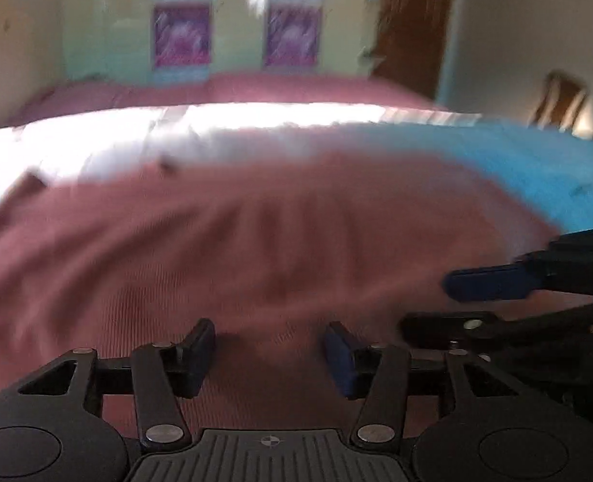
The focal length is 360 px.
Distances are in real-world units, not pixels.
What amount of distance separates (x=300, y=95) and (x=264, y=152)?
1.139 metres

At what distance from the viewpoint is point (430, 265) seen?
19.5 cm

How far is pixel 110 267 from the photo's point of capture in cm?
16.5

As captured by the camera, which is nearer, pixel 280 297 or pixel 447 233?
pixel 280 297

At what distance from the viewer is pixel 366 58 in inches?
105.83

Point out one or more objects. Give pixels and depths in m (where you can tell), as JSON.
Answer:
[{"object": "bright sunlit band", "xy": [174, 131]}, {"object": "light blue sheet", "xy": [560, 165], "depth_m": 0.377}, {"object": "dusty-pink small garment", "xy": [184, 257], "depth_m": 0.176}, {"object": "brown door", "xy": [416, 6], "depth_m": 2.639}]

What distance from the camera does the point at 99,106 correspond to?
1.251 metres

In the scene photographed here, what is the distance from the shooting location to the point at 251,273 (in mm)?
176

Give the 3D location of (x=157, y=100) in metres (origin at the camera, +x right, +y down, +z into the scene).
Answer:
(-0.568, -0.588, 1.357)

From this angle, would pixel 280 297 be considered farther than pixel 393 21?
No

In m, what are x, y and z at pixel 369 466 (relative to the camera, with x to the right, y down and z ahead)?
(0.014, 0.040, 0.055)

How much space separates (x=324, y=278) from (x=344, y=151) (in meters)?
0.168

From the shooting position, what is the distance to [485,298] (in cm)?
17.8

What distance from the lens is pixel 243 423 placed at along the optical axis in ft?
0.386

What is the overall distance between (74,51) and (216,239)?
7.505ft

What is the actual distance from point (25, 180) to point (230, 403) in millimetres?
247

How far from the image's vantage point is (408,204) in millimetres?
254

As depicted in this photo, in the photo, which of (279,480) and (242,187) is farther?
(242,187)
